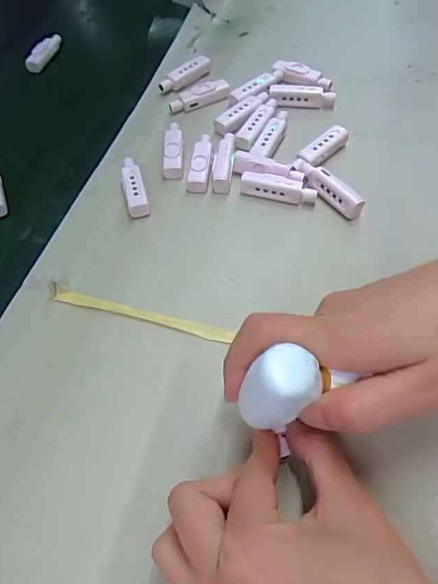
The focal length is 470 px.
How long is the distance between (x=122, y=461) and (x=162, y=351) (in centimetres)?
6.7

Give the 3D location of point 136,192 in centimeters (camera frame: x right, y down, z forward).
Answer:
(-6.2, -7.5, 35.5)

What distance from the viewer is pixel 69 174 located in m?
0.386

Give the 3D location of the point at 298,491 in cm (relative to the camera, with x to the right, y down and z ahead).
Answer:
(4.1, 10.3, 24.5)

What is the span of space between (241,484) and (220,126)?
28.9 cm

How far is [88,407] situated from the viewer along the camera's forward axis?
10.54 inches

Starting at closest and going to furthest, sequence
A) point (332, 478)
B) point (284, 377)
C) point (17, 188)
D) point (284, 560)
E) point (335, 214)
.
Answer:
point (284, 560)
point (284, 377)
point (332, 478)
point (335, 214)
point (17, 188)

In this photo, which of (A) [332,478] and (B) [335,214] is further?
(B) [335,214]

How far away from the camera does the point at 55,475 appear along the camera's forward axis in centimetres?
25.2

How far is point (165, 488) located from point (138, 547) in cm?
2.9

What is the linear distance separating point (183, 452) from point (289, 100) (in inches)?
12.08

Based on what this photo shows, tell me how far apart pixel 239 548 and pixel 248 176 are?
25.5 cm

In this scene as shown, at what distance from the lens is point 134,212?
35.0 centimetres

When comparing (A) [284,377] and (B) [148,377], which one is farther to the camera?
(B) [148,377]

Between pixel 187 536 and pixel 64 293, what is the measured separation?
0.181 m

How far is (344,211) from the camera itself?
0.340m

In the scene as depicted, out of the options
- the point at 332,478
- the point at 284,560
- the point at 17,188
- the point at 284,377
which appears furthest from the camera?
the point at 17,188

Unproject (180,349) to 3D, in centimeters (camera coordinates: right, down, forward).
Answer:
(-2.4, 3.5, 29.0)

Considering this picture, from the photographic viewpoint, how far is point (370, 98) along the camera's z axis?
1.342ft

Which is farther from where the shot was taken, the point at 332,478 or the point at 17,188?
the point at 17,188

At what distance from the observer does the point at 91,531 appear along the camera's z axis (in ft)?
0.785

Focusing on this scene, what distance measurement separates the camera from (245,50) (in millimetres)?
497

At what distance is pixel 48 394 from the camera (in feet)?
0.884
